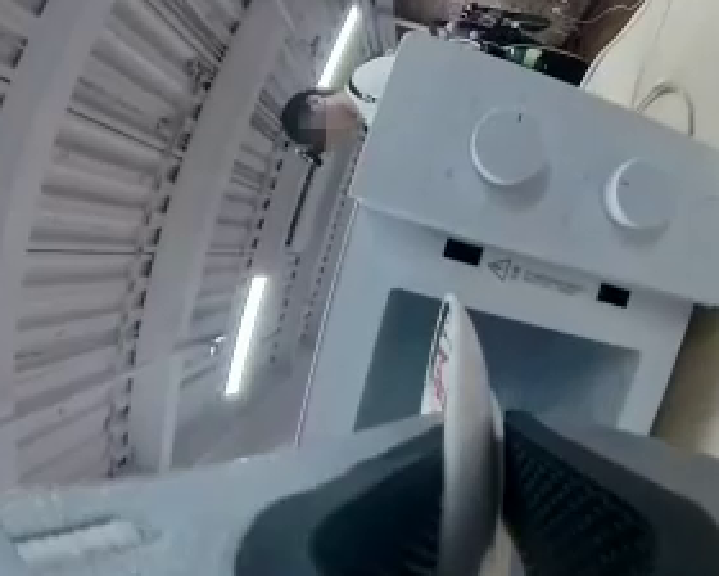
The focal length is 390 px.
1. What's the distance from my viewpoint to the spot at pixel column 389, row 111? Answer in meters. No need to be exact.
0.18 m.
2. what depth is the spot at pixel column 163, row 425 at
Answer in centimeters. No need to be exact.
309 cm.
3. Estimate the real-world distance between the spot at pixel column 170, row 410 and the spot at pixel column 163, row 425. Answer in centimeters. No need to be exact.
13 cm.
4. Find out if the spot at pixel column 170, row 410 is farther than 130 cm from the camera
Yes.
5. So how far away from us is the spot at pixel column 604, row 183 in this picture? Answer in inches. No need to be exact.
6 in.
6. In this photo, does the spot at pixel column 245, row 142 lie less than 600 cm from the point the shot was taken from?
Yes.
